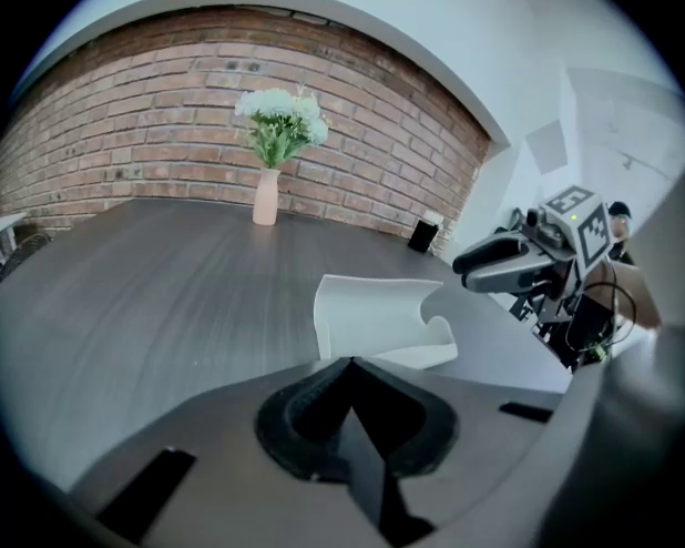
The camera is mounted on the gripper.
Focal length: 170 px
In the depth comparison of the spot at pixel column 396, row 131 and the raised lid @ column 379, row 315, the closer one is the raised lid @ column 379, row 315.
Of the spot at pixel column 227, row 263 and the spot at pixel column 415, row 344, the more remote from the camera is the spot at pixel column 227, row 263.
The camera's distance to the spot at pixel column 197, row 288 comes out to 16.0cm.
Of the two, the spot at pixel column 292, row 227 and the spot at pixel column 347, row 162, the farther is the spot at pixel column 347, row 162.
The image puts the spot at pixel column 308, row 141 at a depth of 27.2cm.
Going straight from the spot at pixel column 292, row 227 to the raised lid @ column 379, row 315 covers 32.2cm.
